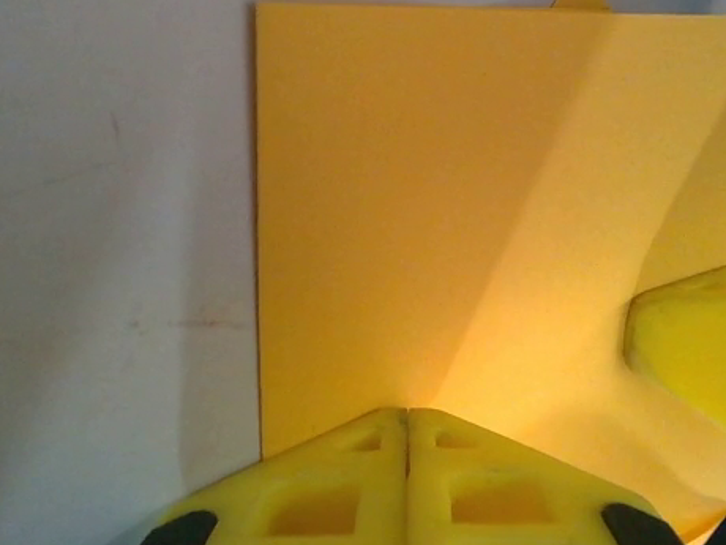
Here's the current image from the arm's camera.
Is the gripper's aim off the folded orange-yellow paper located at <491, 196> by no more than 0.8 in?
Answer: no
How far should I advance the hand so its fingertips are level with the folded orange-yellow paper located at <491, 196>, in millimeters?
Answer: 12
